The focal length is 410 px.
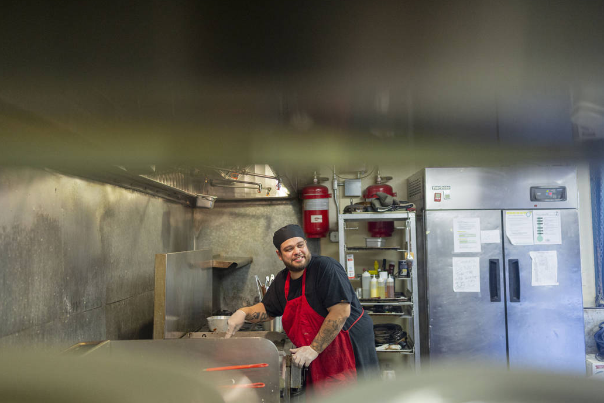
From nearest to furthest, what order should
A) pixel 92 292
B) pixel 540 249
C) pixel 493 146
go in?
pixel 493 146 → pixel 92 292 → pixel 540 249

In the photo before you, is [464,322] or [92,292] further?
[464,322]

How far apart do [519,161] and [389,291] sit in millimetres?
3792

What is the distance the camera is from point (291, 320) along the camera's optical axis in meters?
2.64

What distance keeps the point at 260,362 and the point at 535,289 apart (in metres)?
3.09

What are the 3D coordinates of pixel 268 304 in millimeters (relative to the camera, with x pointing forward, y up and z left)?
(2783, -690, 222)

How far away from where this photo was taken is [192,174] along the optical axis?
0.74 meters

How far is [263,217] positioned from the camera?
14.2 feet

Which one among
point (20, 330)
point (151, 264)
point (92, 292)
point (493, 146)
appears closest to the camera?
point (493, 146)

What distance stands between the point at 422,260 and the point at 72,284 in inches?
121

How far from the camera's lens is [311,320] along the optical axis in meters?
2.53

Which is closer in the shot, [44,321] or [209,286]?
[44,321]

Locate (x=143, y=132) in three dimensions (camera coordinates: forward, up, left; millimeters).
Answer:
(244, 41, 93)

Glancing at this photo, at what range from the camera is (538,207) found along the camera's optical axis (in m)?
3.83

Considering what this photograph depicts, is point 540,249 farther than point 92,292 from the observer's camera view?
Yes

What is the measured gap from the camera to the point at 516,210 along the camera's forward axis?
3.84 meters

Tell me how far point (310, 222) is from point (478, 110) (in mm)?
4029

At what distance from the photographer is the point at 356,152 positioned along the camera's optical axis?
288 millimetres

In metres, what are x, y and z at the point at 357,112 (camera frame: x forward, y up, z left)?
(0.22, 0.05, -0.03)

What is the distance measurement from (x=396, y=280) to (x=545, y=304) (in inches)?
55.9

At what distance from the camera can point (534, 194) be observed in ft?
12.2

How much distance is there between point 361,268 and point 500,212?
150cm

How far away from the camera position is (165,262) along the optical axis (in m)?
2.28
